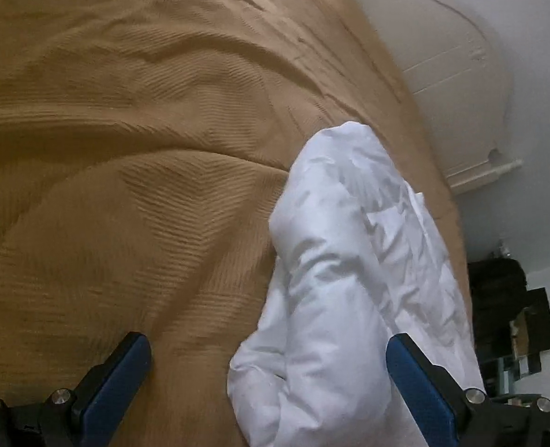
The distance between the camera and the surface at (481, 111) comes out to 1.126 m.
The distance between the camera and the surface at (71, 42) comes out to 0.098 m.
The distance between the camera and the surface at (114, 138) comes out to 0.112 m.
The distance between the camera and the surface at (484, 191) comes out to 1.398 m.
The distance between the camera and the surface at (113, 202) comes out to 0.106 m.
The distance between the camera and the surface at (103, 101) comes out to 0.110 m.
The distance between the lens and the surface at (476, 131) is 1.198 m.
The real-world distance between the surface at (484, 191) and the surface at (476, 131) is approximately 0.408 m.
